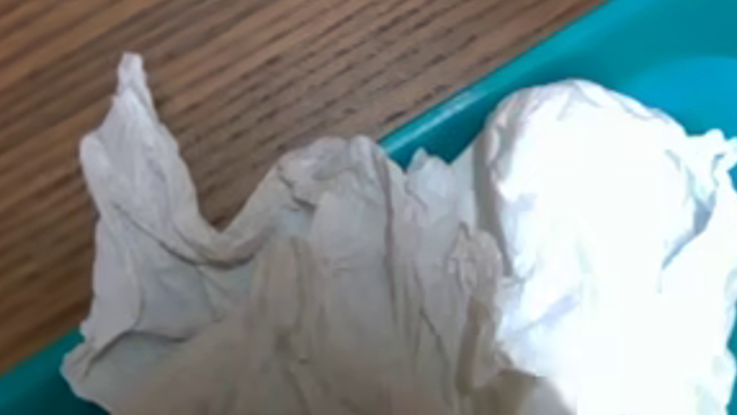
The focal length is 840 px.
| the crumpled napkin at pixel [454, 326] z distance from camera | 114 millimeters |
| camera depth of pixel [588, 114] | 130 millimeters |
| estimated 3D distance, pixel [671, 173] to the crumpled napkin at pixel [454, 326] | 49 millimeters |
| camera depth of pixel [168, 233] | 135 millimeters |
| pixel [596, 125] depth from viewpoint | 130 millimeters |
